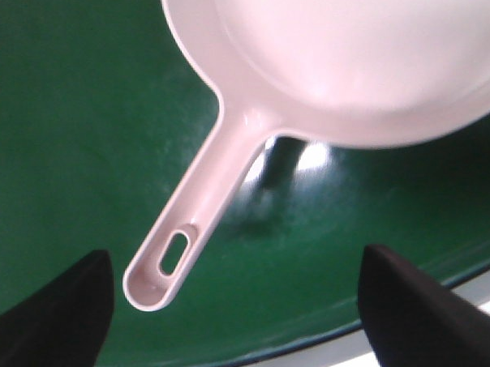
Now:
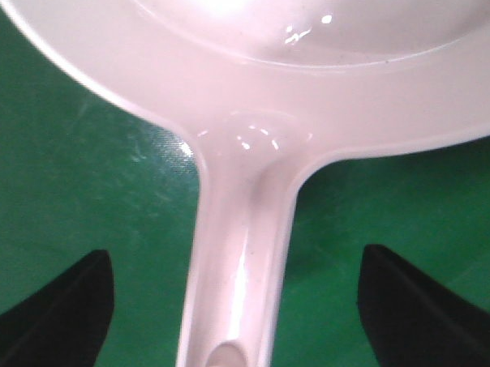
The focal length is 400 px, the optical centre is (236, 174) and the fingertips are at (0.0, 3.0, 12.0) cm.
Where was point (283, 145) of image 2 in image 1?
[264, 125]
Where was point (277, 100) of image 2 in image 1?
[275, 103]
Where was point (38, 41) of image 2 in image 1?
[168, 17]
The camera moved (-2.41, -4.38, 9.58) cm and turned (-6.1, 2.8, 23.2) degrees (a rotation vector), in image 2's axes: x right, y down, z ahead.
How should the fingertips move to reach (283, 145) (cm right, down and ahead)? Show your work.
Match in image 1: (264, 125)
Lens distortion: small
With the camera's turn undone = (264, 125) rotated by (6.1, -2.8, -23.2) degrees = (215, 79)
Shift in x = 215 − 283 = -68 px
Pixels from centre = 215 − 236 = -21 px
Depth = (focal length × move right − pixels from centre × move ahead) / shift = (400 × (-2.41) − (-21) × 9.58) / (-68) = (-964 − (-201.18)) / (-68) = -762.82 / (-68) = 11.2 cm
Right of the camera = (x − centre x) × depth / focal length = (283 − 236) × 11.2 / 400 = 1.3 cm
Down from the camera = (y − centre y) × depth / focal length = (145 − 174) × 11.2 / 400 = -0.8 cm
From the fingertips = (right, down, depth) − fingertips = (1.3, -0.8, 11.2) − (0.0, 3.0, 12.0) = (1.3, -3.8, -0.8) cm
If I closed now, would that point be between the fingertips? no
